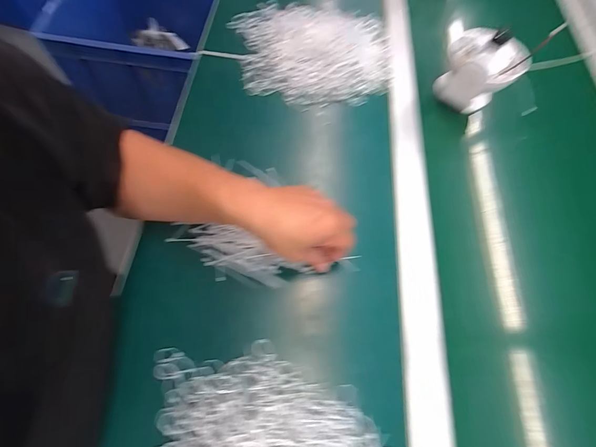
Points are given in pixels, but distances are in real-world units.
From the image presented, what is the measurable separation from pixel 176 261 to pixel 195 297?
5.3 centimetres

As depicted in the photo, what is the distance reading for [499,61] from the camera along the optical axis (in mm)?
479

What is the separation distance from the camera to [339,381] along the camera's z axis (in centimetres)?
32.8

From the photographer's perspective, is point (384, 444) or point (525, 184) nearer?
point (384, 444)

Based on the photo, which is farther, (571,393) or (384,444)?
(571,393)

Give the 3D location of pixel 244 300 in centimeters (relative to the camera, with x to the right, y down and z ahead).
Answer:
(-6.4, 9.2, 36.1)

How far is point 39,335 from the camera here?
0.698 feet

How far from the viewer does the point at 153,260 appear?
36.9 centimetres

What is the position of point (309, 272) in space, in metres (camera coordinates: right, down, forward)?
(0.015, 0.061, 0.380)

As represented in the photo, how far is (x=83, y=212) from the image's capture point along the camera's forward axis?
256 mm

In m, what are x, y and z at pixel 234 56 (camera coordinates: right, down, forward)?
(-0.112, -0.293, 0.531)

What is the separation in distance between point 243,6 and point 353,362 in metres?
0.650

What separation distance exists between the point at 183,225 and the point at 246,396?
0.214 meters

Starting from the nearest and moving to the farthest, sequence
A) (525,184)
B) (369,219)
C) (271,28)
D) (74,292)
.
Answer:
(74,292) → (369,219) → (271,28) → (525,184)

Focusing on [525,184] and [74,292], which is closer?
[74,292]

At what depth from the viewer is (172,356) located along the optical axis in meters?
0.328

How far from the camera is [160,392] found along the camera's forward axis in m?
0.314

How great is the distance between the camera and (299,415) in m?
0.304

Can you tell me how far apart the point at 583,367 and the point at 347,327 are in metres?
0.805

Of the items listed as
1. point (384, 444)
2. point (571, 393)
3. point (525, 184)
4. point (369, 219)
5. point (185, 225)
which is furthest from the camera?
point (525, 184)

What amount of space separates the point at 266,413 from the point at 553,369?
2.904ft

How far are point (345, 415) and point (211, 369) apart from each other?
0.149 meters

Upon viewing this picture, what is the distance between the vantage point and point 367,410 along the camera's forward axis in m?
0.319
